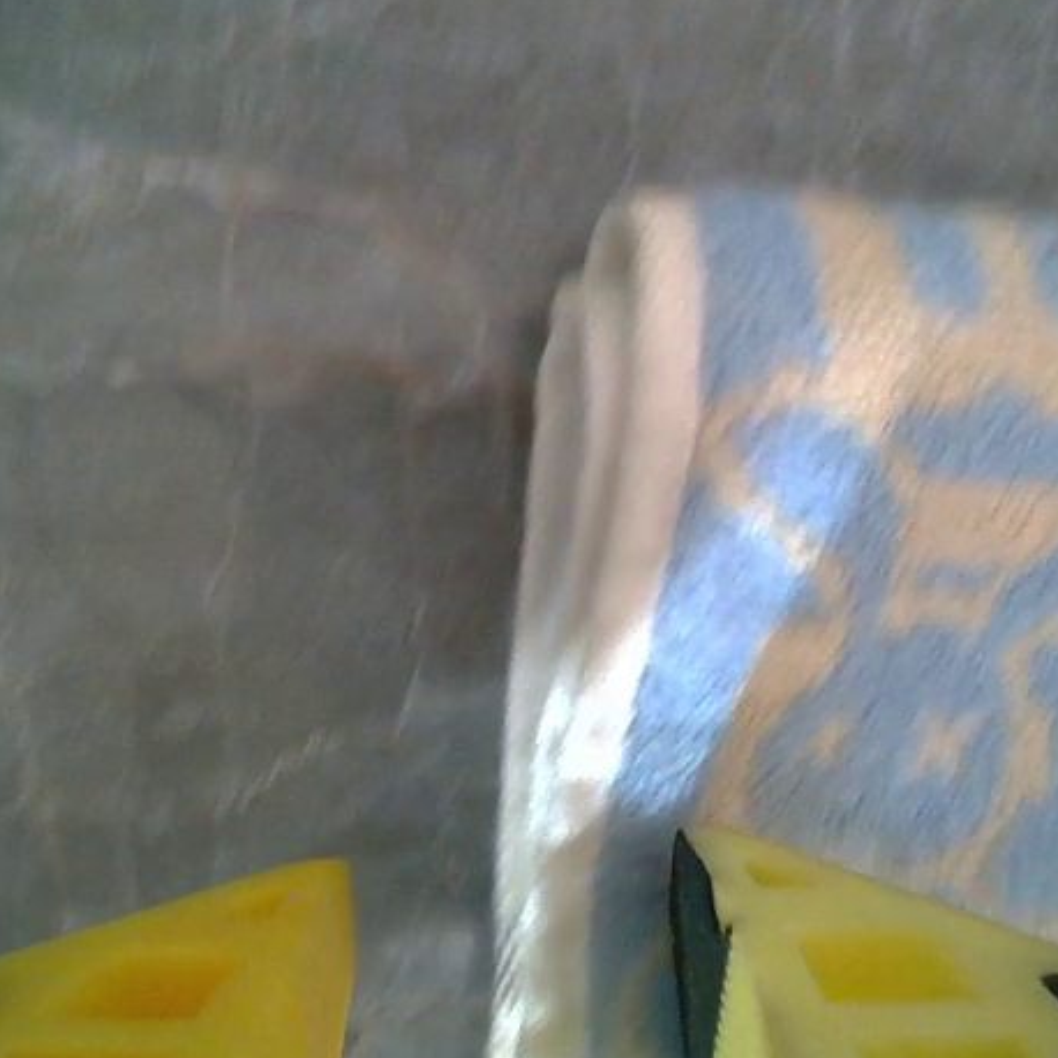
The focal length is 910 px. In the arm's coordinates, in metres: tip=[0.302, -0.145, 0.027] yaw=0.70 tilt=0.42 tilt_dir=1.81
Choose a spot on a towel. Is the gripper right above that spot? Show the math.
Towel: pixel (888, 557)
Going straight down, the gripper lands at: (501, 858)
Error right in the picture ≈ 0.044 m
Error up in the picture ≈ 0.032 m
Picture right, in the arm's axes = (cos(yaw), sin(yaw)) = (cos(0.70), sin(0.70)) = (0.765, 0.644)
Picture up, in the arm's axes = (-sin(yaw), cos(yaw)) = (-0.644, 0.765)
Move = error right * picture right + error up * picture up = 0.044 * (0.765, 0.644) + 0.032 * (-0.644, 0.765) = (0.013, 0.053) m
Target = tip + move = (0.302, -0.145) + (0.013, 0.053) = (0.315, -0.092) m
Length of the move = sqrt(0.013^2 + 0.053^2) = 0.055 m
Lined up (within 0.02 m)? 0.055 >= 0.02, so no
